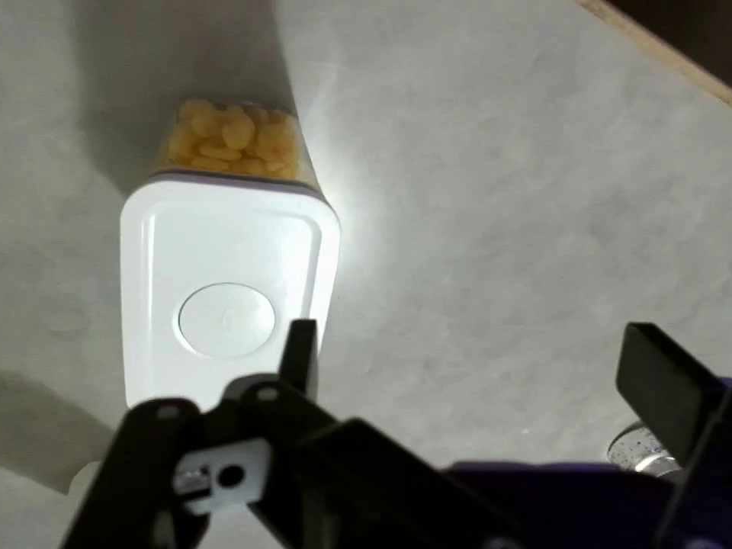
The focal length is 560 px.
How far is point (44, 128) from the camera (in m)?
0.38
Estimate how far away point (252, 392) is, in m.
0.11
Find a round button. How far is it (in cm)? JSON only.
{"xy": [227, 320], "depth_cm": 29.5}
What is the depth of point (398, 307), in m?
0.52
